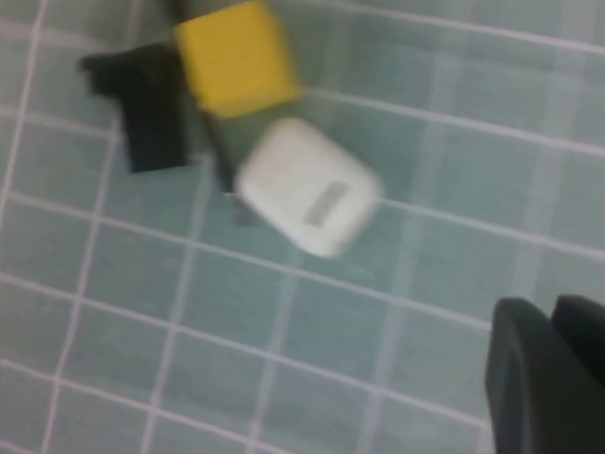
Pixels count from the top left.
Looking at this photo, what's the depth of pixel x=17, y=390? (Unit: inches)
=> 12 in
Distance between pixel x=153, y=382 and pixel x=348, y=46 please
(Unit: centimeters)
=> 18 cm
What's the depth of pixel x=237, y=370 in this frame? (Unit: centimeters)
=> 29 cm
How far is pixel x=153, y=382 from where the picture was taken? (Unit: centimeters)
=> 29 cm
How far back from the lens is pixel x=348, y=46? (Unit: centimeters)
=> 29 cm
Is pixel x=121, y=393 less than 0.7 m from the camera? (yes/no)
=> Yes
